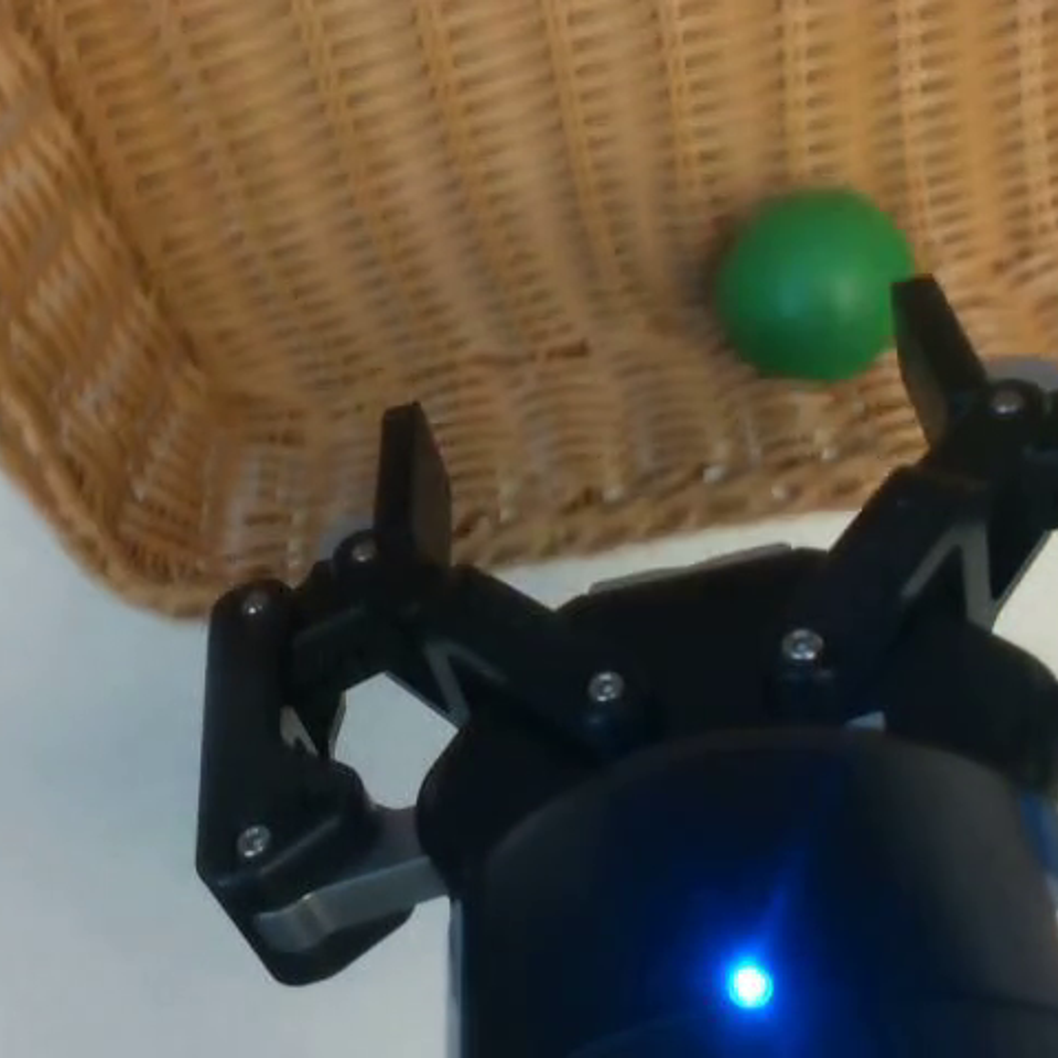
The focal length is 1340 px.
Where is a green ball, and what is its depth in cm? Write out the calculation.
Pixel: (807, 276)
Edges: (783, 376), (839, 190)
Apparent size = sqrt((839 - 783)**2 + (376 - 190)**2) = 194 px
Real size ~ 4.2 cm
Distance from the camera = focal length * real size / apparent size = 1340 * 4.2 / 194 = 29.0 cm
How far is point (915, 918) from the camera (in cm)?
10.5
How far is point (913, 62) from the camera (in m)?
0.296
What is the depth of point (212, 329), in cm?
33.4
